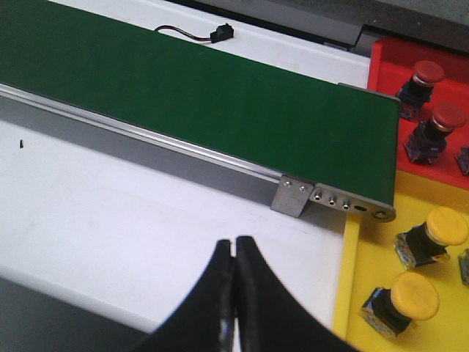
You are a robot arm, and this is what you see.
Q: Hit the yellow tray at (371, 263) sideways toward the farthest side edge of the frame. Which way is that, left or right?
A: left
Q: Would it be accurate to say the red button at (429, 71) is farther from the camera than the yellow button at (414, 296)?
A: yes
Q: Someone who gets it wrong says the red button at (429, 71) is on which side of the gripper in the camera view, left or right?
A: left
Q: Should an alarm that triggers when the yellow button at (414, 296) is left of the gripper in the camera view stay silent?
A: yes
